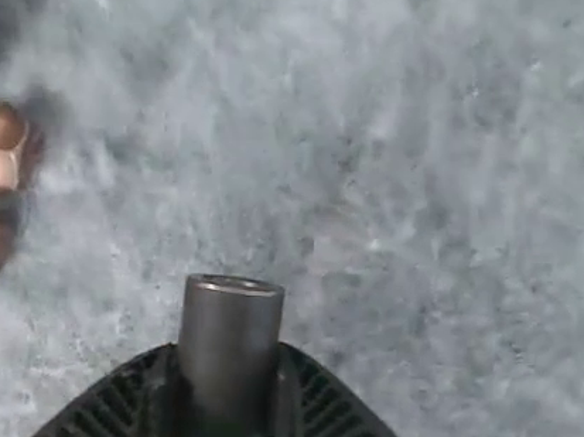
[request] Straight-line distance, point 460,396 to the black sleeve located at 229,347? [cm] No need to be exact. Just the number.
[reply] 7
[request] Which one is more distant from the lens: the black sleeve located at 229,347 or point 313,31?
[reply] point 313,31
[request] Tell me the distance from the viewpoint to point 385,111. [cm] No need to be exact. Just the number.
[reply] 15
[request] For this image, determine the depth of point 316,426. [cm] No need to be exact. Just the number.
[reply] 10
[request] Find the distance between point 335,320 and the camera. [cm] No need to be exact. Just the number.
[reply] 15
[request] Check whether the distance from the camera to point 460,396 exceeds 6 centimeters. True or false?
[reply] true
[request] What distance is point 164,152 from the camera at? [cm] No need to be exact. Just the number.
[reply] 14
[request] What distance is point 463,392 from the camera at? [cm] No need to be exact. Just the number.
[reply] 15
